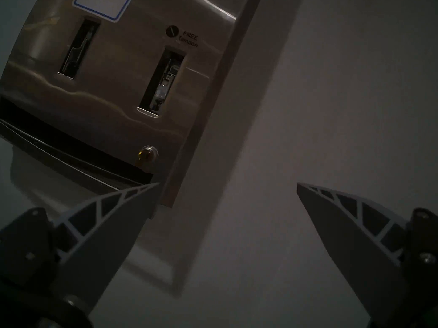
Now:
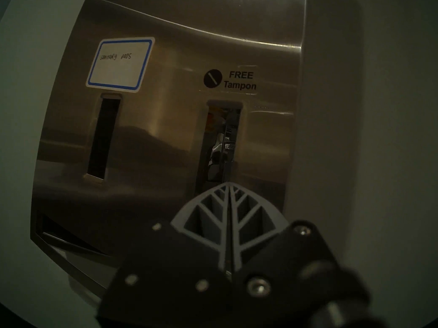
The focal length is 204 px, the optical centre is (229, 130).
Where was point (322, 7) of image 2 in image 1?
out of view
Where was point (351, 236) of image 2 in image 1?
[256, 183]
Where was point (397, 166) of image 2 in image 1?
[310, 139]
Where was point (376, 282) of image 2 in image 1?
[272, 232]
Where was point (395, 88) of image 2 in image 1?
[329, 77]
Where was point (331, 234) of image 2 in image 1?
[239, 176]
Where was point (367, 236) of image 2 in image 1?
[270, 188]
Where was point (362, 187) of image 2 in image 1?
[274, 147]
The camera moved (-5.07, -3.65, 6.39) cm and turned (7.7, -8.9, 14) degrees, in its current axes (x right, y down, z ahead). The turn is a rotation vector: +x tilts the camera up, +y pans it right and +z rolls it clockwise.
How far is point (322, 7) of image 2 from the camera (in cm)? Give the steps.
Match in image 1: out of view, so can't triangulate
Estimated depth: about 33.2 cm
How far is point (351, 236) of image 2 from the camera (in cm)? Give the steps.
Match in image 1: (256, 183)
Lens distortion: too large to triangulate
Estimated depth: about 28.3 cm
